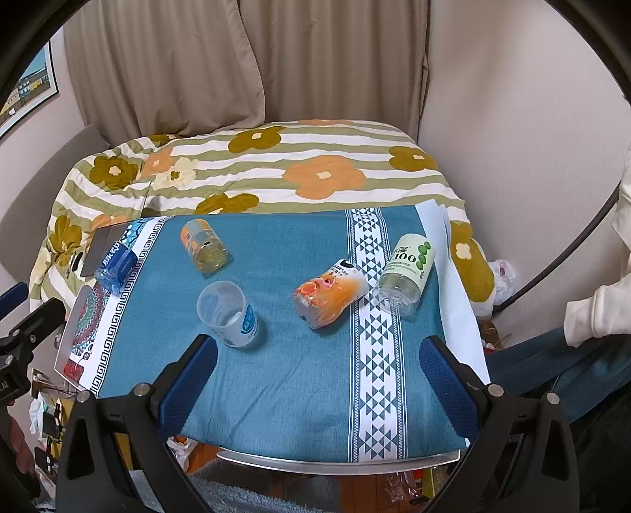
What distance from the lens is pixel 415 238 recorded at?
32.1cm

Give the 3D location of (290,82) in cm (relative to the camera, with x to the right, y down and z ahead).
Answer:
(-14.6, -104.1, 105.3)

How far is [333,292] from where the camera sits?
282 mm

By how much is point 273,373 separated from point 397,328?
0.567 feet

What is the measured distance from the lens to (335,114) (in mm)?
1223

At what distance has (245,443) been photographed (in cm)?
22.2

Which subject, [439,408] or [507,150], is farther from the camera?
[507,150]

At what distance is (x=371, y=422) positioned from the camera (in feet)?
0.776

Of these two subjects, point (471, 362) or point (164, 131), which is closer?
point (471, 362)

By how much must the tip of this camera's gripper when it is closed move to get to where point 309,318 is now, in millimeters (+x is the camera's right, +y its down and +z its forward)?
(-9, 23, 159)

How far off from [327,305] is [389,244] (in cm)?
18.1

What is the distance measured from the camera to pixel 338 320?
1.046 feet

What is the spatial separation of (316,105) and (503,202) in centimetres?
110.8

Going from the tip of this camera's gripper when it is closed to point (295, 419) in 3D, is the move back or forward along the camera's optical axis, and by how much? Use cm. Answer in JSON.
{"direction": "forward", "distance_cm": 11.4}

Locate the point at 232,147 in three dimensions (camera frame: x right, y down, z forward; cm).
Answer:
(-39.0, -56.3, 97.5)

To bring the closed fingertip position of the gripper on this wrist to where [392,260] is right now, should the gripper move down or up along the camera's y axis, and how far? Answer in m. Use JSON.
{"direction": "up", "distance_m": 0.047}

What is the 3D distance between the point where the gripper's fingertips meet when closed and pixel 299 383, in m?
0.175

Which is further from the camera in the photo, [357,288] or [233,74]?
[233,74]

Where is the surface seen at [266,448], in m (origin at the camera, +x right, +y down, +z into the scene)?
(-0.059, 0.208, 0.220)

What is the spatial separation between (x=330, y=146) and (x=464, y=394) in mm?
1032

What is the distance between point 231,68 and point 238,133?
403 mm

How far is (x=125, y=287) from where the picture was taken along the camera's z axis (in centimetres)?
35.6

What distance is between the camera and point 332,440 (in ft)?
0.743

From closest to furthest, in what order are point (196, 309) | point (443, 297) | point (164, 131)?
1. point (443, 297)
2. point (196, 309)
3. point (164, 131)

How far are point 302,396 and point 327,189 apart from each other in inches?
26.14

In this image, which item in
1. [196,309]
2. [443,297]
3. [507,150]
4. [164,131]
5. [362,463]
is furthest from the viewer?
[164,131]

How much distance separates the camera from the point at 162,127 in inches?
45.55
